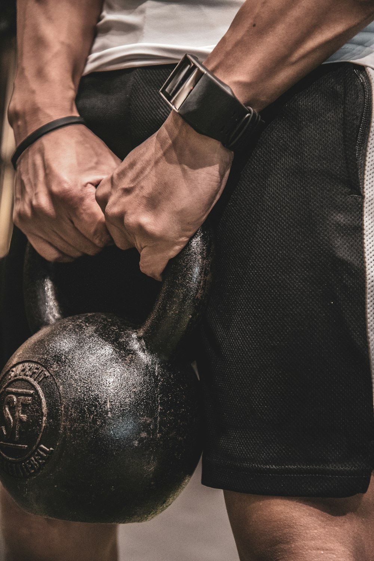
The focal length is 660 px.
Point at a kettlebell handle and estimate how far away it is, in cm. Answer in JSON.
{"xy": [166, 305], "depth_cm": 54.5}
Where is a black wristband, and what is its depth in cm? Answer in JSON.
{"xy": [44, 132], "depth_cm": 62.8}
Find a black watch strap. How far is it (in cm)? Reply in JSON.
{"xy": [209, 103], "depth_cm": 50.0}
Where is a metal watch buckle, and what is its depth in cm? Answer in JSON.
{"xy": [182, 81], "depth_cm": 50.8}
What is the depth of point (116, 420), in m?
0.521
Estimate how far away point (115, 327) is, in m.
0.566
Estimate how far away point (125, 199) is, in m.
0.549
